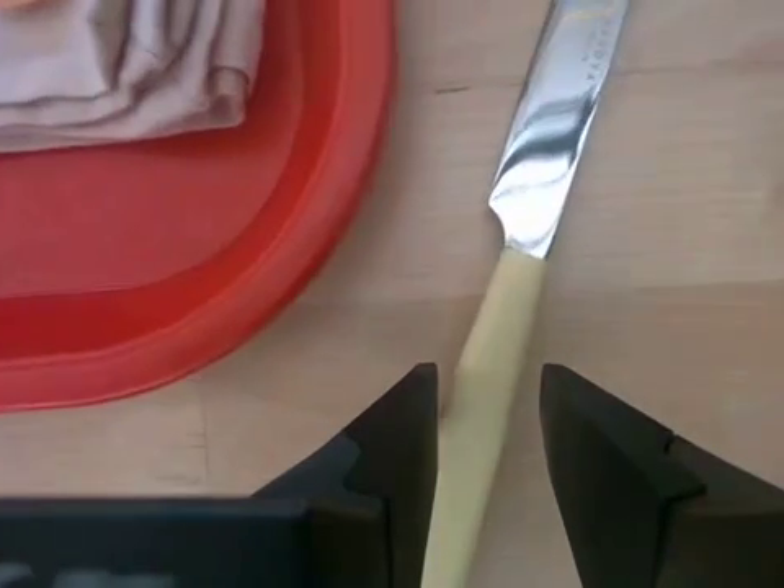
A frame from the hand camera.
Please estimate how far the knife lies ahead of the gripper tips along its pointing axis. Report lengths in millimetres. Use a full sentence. The fingertips would come level with the knife after a forward move of 22 millimeters.
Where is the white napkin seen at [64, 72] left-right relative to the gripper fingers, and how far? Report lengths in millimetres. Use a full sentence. The left-right offset of the white napkin with respect to the end effector is 84 millimeters to the left.
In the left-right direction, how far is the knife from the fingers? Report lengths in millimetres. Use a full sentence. The lateral shift required before the jaws line up with the knife is 15 millimeters to the right.
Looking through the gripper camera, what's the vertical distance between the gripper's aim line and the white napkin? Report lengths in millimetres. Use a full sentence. Looking through the wrist camera, the vertical separation between the gripper's forward line and the white napkin is 60 millimeters up.
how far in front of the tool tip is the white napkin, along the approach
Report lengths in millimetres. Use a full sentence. For the fingertips to be even with the white napkin, the arm must advance 13 millimeters.
